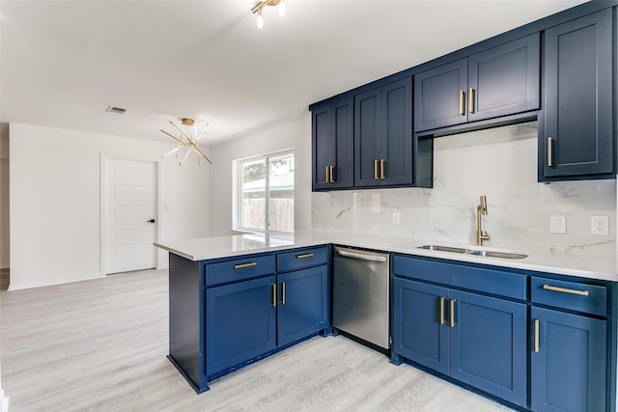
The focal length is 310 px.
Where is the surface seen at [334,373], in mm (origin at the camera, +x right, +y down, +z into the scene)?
(182, 1197, 2186)

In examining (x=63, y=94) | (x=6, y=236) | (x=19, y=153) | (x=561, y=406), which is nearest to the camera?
(x=561, y=406)

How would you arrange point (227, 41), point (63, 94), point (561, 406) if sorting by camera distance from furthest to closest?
point (63, 94) → point (227, 41) → point (561, 406)

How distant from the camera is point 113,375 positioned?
216 centimetres

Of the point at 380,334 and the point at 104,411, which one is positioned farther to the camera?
the point at 380,334

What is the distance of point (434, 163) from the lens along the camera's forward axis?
273 cm

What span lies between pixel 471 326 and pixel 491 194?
40.5 inches

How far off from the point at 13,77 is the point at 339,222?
10.9 ft

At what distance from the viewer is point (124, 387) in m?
2.03

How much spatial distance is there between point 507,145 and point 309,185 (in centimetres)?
221

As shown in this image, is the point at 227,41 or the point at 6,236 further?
the point at 6,236

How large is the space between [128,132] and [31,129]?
1.20 metres

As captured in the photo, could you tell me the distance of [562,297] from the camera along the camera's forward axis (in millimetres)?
1583

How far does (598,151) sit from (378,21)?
4.76 ft

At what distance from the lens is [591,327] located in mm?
1507

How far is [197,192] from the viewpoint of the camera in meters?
6.01

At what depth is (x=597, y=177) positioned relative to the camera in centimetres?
170

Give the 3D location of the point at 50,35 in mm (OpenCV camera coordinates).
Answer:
(-1684, -1114, 2000)

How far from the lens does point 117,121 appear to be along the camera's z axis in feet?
13.5

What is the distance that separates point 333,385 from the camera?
6.73 ft

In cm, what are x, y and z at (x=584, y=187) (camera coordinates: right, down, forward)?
(175, -12, 194)

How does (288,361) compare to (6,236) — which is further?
(6,236)

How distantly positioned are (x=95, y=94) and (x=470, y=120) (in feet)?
11.4
